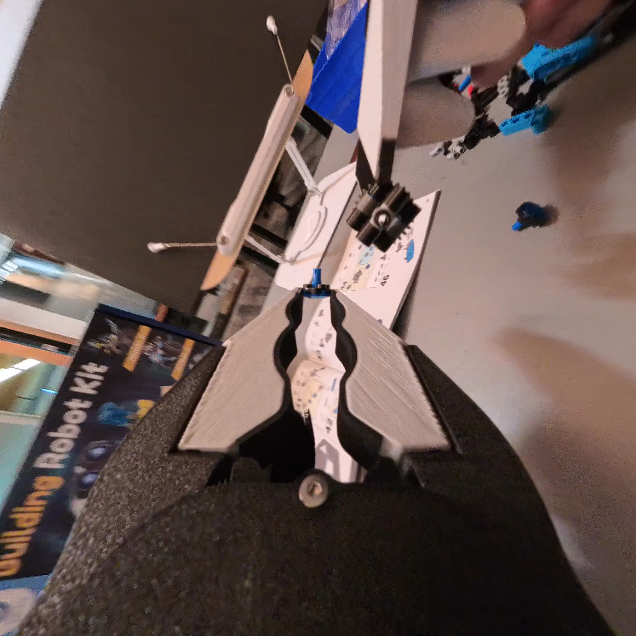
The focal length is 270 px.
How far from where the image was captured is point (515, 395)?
0.461 ft

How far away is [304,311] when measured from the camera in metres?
0.39

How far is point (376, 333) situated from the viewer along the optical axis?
10.1 cm

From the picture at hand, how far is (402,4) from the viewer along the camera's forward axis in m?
0.09

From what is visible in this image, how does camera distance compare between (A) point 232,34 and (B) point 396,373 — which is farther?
(A) point 232,34

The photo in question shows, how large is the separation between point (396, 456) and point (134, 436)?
0.208 ft

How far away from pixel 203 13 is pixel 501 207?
402mm

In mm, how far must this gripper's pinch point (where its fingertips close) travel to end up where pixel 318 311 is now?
169

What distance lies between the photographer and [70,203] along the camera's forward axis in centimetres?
31.6

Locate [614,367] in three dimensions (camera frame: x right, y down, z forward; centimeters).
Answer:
(12.7, 2.1, 11.5)

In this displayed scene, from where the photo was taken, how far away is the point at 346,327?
104 millimetres

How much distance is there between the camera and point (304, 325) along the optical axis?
0.37 m

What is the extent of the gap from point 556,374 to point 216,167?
0.38 metres

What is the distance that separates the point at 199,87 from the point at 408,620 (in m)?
0.45

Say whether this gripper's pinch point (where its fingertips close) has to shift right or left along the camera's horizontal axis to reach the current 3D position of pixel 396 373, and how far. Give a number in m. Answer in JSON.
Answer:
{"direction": "right", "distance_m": 0.024}

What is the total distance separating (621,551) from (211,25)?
53.3cm

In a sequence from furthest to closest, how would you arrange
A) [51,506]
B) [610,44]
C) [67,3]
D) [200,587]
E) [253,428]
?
[67,3], [51,506], [610,44], [253,428], [200,587]

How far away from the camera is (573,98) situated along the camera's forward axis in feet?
0.57

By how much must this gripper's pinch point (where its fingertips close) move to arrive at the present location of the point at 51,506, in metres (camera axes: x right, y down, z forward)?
(-0.254, 0.194, 0.102)

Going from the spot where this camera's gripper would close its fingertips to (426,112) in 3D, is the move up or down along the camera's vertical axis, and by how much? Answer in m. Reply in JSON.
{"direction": "up", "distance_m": 0.094}

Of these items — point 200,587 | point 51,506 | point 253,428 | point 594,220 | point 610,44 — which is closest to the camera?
point 200,587

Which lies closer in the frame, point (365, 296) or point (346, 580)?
point (346, 580)

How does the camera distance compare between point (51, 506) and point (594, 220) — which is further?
point (51, 506)

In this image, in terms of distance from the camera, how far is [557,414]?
12.4 cm

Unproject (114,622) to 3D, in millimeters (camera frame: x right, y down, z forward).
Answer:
(-28, 43, 37)

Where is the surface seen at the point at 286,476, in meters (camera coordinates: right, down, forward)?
(-0.025, 0.125, 0.210)

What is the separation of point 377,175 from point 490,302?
0.12 meters
